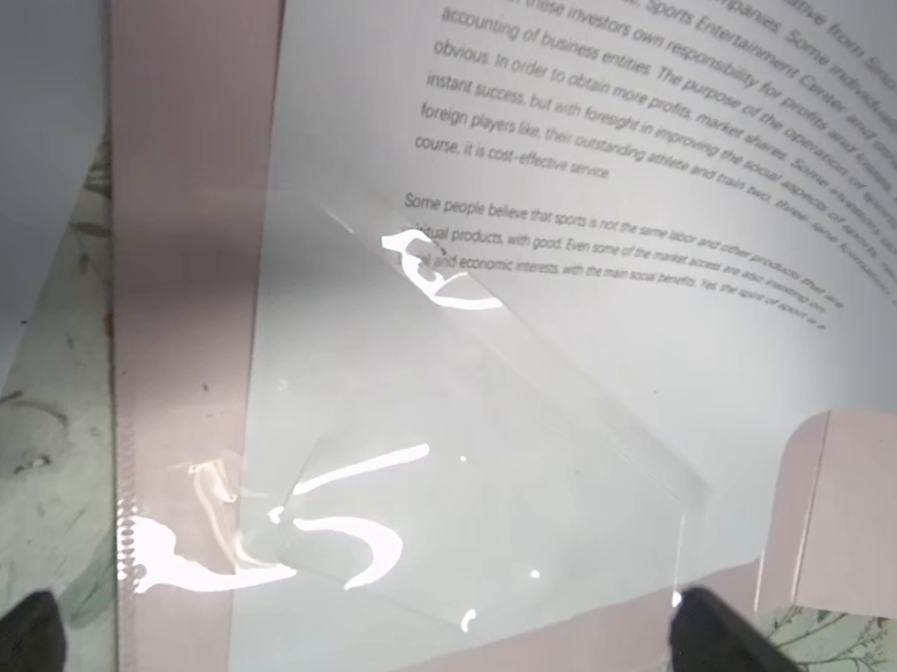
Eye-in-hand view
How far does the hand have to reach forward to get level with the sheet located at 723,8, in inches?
3.8
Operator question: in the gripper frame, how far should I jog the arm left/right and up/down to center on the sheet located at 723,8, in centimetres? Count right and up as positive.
8.8, 7.4
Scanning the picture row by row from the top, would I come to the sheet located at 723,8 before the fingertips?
yes
